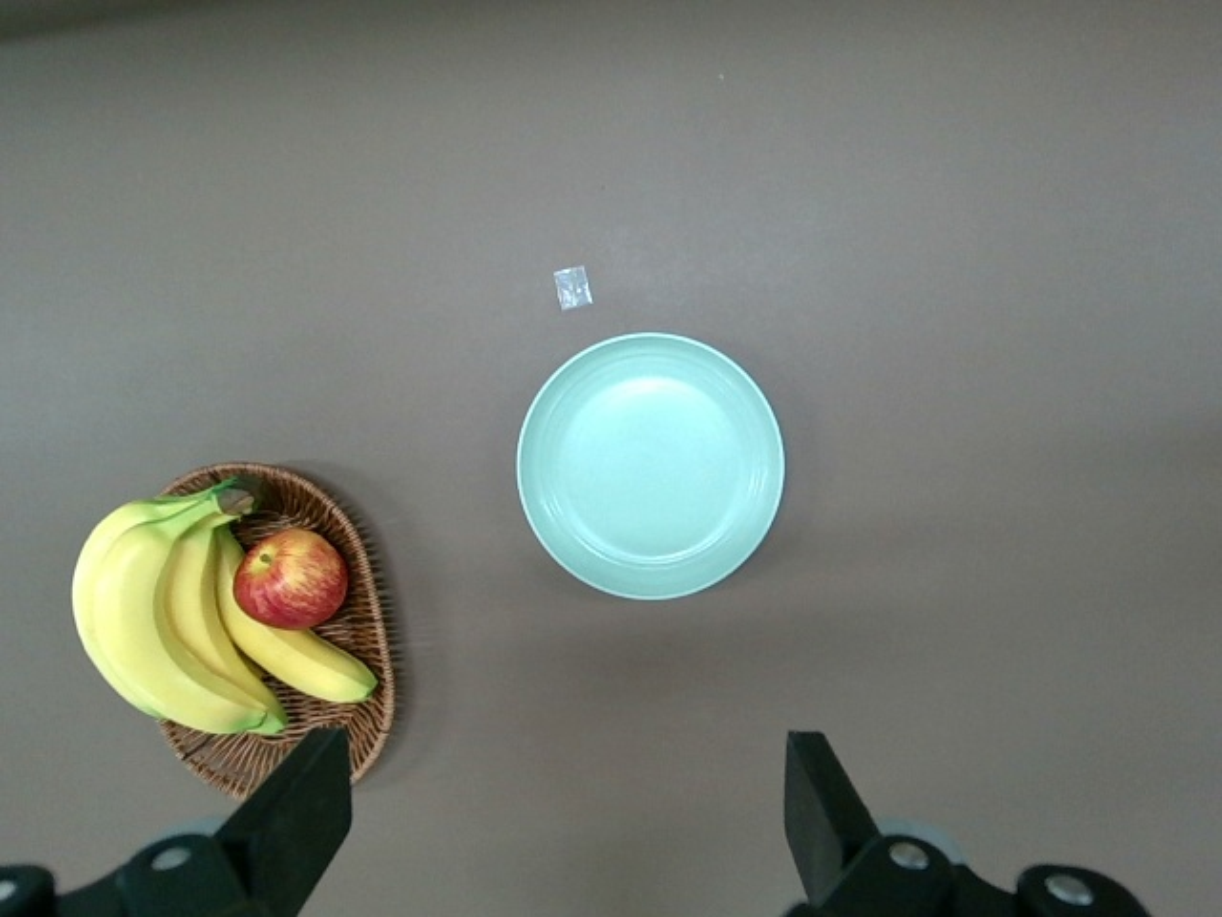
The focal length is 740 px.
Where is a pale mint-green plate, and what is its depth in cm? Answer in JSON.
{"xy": [652, 453], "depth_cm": 56.5}
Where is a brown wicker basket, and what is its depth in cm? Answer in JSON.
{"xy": [231, 763], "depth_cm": 60.4}
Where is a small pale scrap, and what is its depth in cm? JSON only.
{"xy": [569, 281], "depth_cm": 56.2}
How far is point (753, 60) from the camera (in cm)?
53.5
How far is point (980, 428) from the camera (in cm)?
54.7
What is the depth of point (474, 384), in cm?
57.6
